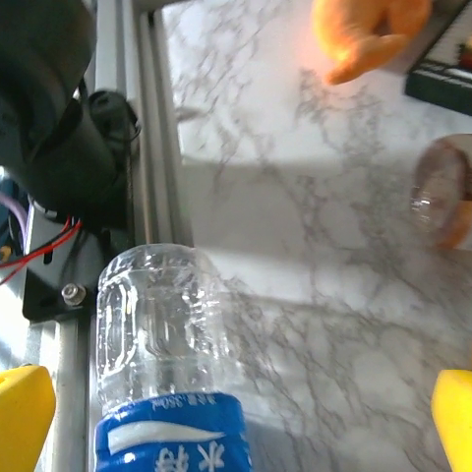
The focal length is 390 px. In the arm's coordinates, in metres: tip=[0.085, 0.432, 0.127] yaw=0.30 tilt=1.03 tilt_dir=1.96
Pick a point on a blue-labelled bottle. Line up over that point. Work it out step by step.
Blue-labelled bottle: at (165, 363)
Going straight down, the gripper lands at: (275, 444)
Offset right in the picture ≈ -0.042 m
Offset up in the picture ≈ 0.024 m
Picture right, in the arm's axes = (cos(yaw), sin(yaw)) = (cos(0.30), sin(0.30)) = (0.955, 0.296)
Picture up, in the arm's axes = (-sin(yaw), cos(yaw)) = (-0.296, 0.955)
Move = offset right × picture right + offset up × picture up = -0.042 × (0.955, 0.296) + 0.024 × (-0.296, 0.955) = (-0.047, 0.010) m
New position = tip + move = (0.085, 0.432) + (-0.047, 0.010) = (0.038, 0.442) m
Length of the move = √((-0.047)² + 0.010²) = 0.048 m
Lined up to begin with (within 0.02 m)? 0.048 ≥ 0.02, so no
